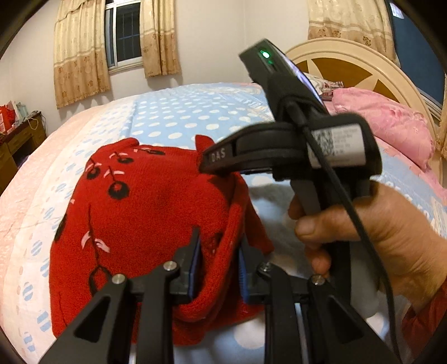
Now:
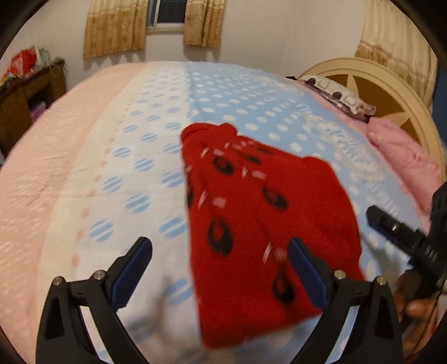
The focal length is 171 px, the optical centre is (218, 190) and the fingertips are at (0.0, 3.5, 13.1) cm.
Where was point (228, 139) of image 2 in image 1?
[118, 150]
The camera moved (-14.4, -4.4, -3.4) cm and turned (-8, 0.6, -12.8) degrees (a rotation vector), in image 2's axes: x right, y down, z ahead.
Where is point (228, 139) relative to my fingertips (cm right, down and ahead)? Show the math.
In image 1: (118, 150)
Lens distortion: too large to triangulate
Depth ≈ 24.5 cm
Right of the camera ≈ 1.6 cm
Down from the camera ≈ -7.6 cm
Offset = (right, down, depth) − fingertips = (1.6, -7.6, 24.5) − (0.0, 3.5, 13.1) = (1.6, -11.1, 11.4) cm
Would the fingertips close on that exact spot? no
